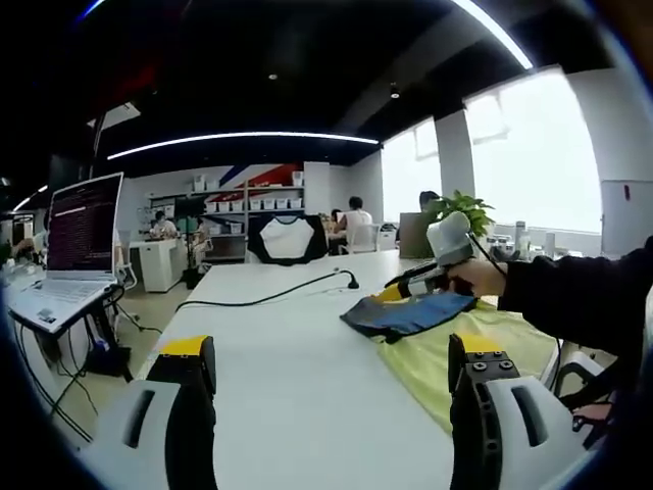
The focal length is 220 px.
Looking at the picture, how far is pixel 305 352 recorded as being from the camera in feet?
1.09

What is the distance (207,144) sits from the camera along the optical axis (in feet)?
12.72

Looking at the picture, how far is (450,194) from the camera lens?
2.77 meters

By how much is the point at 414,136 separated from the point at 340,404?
4.12 m

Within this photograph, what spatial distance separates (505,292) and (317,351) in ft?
1.07

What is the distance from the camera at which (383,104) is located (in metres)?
2.82

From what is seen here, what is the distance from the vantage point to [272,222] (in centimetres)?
126.4

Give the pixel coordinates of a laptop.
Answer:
(71,255)

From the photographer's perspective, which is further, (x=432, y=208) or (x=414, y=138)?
(x=414, y=138)

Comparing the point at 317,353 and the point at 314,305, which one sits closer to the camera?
the point at 317,353

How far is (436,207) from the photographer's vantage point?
3.356ft

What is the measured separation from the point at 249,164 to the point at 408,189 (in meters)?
3.93

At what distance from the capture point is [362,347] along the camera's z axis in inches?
13.55

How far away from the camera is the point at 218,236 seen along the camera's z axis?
464.1 cm

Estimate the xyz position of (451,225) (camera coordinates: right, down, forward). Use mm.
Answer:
(176, -26, 288)

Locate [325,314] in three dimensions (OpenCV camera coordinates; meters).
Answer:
(-0.019, 0.171, 0.488)

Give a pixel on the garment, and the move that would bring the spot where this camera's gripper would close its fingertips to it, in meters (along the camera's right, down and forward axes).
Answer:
(408, 313), offset (0.173, 0.113, 0.328)

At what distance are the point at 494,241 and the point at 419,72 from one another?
228.4cm

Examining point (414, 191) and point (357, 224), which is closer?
point (357, 224)

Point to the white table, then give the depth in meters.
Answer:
(306,388), 0.243 meters
